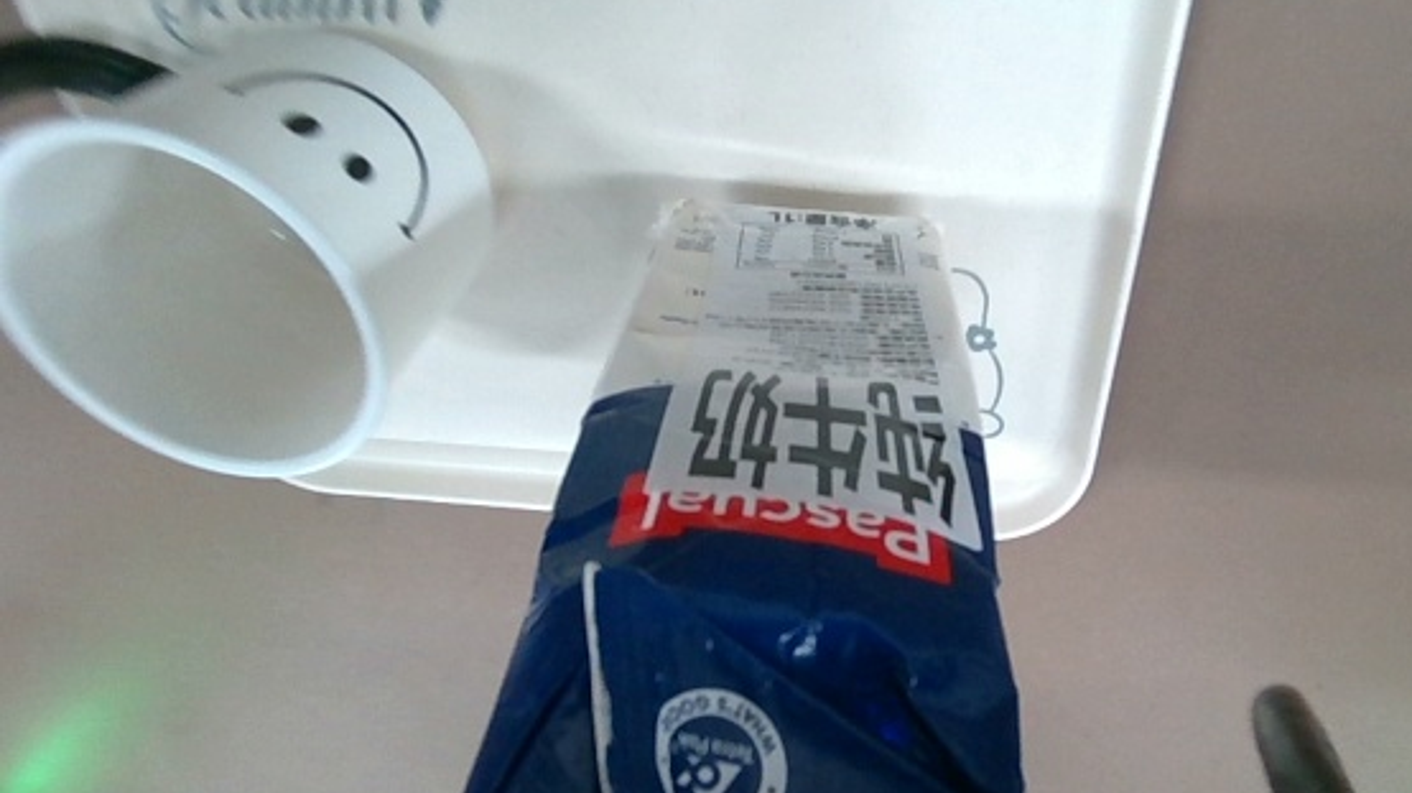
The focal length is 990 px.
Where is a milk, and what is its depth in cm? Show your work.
Position in the image: (793, 569)
Edges: (538, 565), (1019, 718)
Span in pixels = √((1019 - 538)² + (718 - 565)²) = 505 px
True span ≈ 6.4 cm
Depth = focal length · true span / span in pixels = 990 · 6.4 / 505 = 12.5 cm
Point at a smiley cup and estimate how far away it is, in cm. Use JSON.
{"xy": [233, 289], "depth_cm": 27.7}
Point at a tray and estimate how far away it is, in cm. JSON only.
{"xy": [842, 57], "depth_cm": 25.9}
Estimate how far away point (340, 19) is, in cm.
26.6
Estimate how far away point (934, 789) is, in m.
0.12
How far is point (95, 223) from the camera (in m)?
0.24
